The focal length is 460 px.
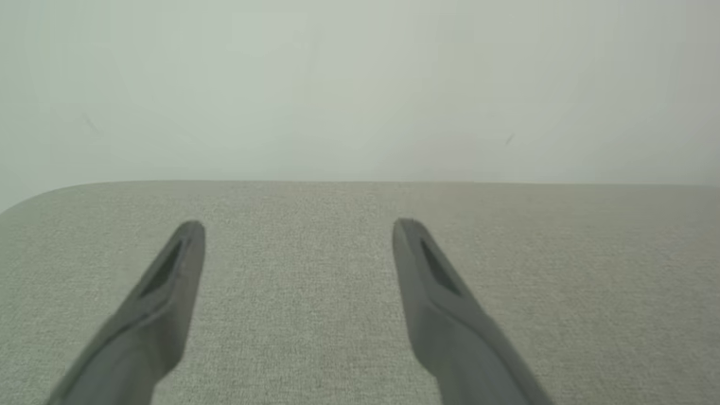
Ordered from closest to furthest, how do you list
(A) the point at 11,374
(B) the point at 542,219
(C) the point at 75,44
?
(A) the point at 11,374 → (B) the point at 542,219 → (C) the point at 75,44

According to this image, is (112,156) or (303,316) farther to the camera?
(112,156)

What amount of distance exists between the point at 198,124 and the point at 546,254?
476mm

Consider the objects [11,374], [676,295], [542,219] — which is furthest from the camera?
[542,219]

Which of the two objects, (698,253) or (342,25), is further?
(342,25)

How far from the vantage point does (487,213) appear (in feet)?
1.432

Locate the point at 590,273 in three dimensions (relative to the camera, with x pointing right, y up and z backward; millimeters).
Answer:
(167, -52, -354)

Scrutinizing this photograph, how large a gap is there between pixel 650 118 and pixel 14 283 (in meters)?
0.792

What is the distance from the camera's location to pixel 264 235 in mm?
376

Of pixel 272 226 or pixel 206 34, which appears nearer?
pixel 272 226

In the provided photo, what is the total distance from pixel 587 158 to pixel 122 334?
0.745 metres

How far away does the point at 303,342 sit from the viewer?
271 millimetres

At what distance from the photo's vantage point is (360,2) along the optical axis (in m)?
0.596

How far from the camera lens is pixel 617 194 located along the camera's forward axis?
513mm

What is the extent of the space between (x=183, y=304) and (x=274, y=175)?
0.598m

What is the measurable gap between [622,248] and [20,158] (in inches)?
29.66

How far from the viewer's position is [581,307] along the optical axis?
31.9cm

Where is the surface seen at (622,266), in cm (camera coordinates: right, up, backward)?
(19.5, -4.8, -36.8)

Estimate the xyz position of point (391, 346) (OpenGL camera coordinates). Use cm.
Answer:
(1.8, -8.5, -27.3)

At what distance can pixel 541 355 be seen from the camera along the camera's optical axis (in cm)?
27.7

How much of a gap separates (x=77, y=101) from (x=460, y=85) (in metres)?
0.532

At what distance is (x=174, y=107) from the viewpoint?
617 mm

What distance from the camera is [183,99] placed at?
24.18 inches
